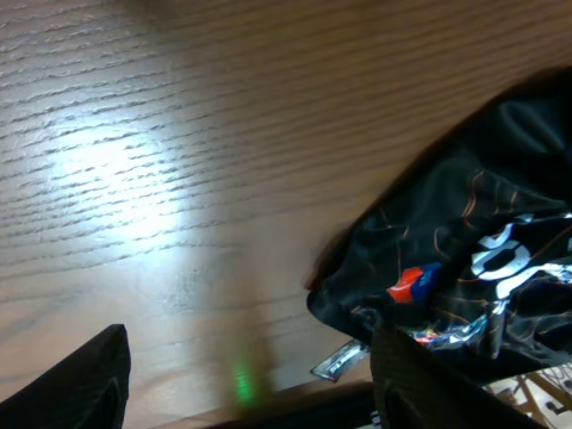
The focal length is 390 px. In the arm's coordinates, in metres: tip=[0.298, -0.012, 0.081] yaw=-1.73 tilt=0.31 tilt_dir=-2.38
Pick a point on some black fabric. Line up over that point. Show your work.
Black fabric: at (493, 186)
Where the gripper would land: (195, 170)
Error right in the image ≈ 0.151 m
Error up in the image ≈ -0.019 m
Image right, in the arm's axes = (cos(yaw), sin(yaw)) = (cos(-1.73), sin(-1.73)) = (-0.159, -0.987)
Image up, in the arm's axes = (-sin(yaw), cos(yaw)) = (0.987, -0.159)
Move = error right × image right + error up × image up = 0.151 × (-0.159, -0.987) + (-0.019) × (0.987, -0.159) = (-0.043, -0.146) m
New position = tip + move = (0.298, -0.012) + (-0.043, -0.146) = (0.255, -0.158) m
Length of the move = √((-0.043)² + (-0.146)²) = 0.152 m
Lined up already (within 0.02 m)? 0.152 ≥ 0.02, so no
